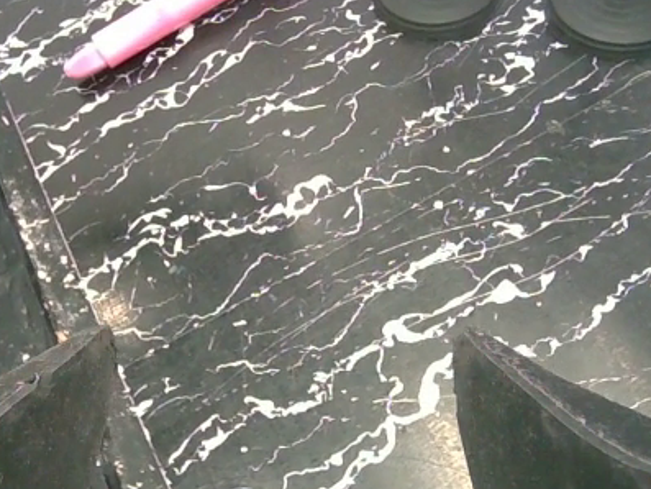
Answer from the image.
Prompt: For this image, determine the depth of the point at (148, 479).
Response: 0.408 m

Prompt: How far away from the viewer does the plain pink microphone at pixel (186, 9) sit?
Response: 0.567 m

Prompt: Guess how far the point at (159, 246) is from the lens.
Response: 0.485 m

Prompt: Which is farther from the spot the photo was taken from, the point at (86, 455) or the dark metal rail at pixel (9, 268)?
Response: The dark metal rail at pixel (9, 268)

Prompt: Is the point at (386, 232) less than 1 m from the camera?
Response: Yes

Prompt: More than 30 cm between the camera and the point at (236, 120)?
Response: Yes

